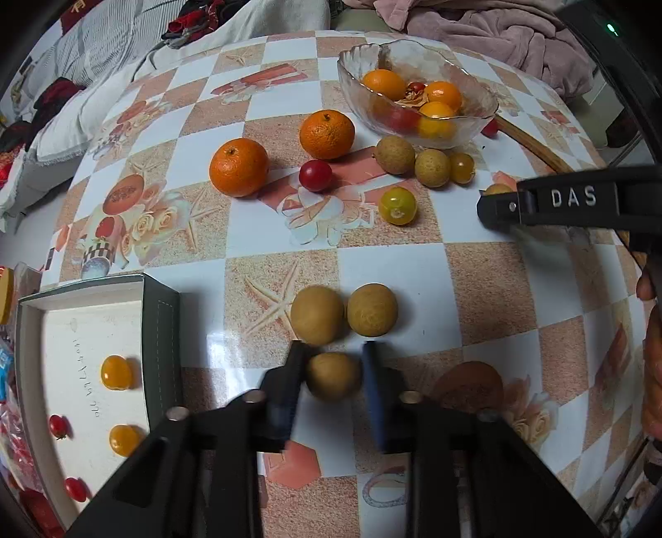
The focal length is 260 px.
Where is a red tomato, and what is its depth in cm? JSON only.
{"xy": [315, 174], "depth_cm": 14.3}
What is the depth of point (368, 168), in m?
0.16
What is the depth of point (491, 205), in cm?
13.2
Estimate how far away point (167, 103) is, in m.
0.20
